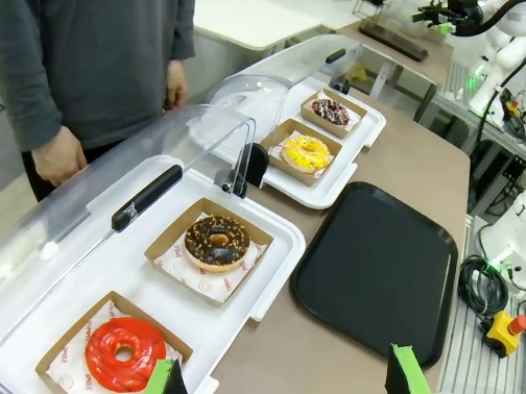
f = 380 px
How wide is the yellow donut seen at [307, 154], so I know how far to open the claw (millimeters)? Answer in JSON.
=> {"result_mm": 93}
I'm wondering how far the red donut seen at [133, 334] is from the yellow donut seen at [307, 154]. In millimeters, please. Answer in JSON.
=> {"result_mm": 464}
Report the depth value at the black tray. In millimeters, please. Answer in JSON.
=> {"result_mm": 609}
